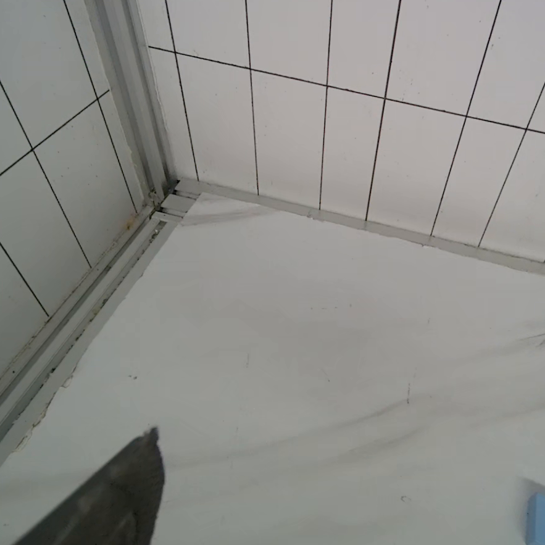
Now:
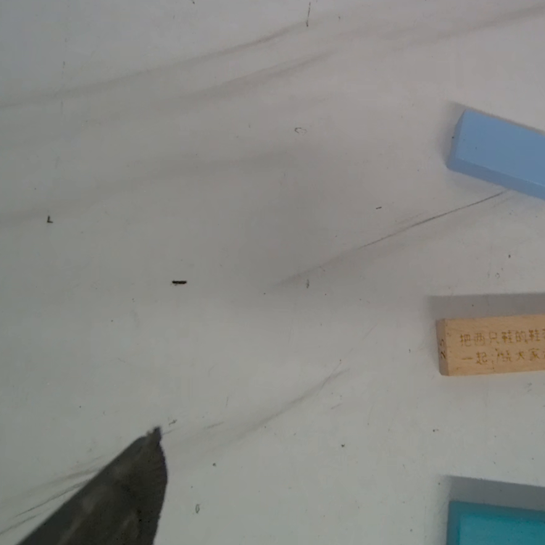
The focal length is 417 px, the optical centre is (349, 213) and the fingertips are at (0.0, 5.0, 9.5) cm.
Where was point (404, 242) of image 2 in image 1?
out of view
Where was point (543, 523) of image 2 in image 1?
out of view
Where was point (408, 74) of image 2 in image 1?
[484, 450]
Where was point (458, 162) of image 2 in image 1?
[537, 544]
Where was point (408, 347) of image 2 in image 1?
out of view
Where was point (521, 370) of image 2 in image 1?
out of view
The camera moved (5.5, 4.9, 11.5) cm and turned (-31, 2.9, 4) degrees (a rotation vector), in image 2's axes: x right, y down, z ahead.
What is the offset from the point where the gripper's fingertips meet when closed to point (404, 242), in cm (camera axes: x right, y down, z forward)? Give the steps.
Match in image 1: out of view, so can't triangulate
Depth ≈ 21.5 cm
Right of the camera = (x - centre x) * depth / focal length = (404 - 349) * 21.5 / 417 = 2.8 cm
Down from the camera = (y - centre y) * depth / focal length = (242 - 213) * 21.5 / 417 = 1.5 cm
Offset = (right, down, depth) - fingertips = (2.8, 1.5, 21.5) - (0.0, 5.0, 9.5) = (2.8, -3.5, 12.0) cm
Would closing now pinch that exact spot? no
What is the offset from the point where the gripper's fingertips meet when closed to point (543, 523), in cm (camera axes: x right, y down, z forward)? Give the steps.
Match in image 1: out of view, so can't triangulate
Depth ≈ 17.9 cm
Right of the camera ≈ 8.3 cm
Down from the camera ≈ 12.5 cm
Offset = (right, down, depth) - fingertips = (8.3, 12.5, 17.9) - (0.0, 5.0, 9.5) = (8.3, 7.5, 8.4) cm
Would closing now pinch that exact spot? no
